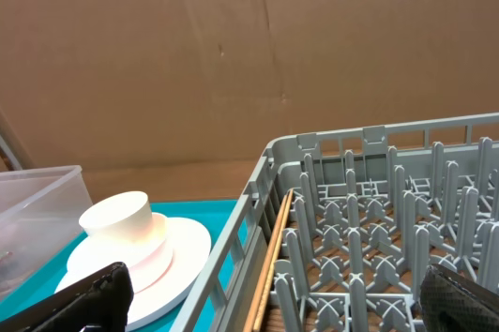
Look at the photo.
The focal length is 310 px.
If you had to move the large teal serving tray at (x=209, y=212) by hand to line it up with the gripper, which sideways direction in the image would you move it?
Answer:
Right
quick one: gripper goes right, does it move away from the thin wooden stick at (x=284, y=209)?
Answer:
No
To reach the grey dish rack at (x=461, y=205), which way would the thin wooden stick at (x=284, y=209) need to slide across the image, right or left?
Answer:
Right
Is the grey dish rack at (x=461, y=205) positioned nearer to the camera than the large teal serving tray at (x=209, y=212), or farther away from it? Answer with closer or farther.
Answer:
Closer
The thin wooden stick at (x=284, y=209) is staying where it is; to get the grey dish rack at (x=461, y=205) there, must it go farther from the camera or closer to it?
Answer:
Farther
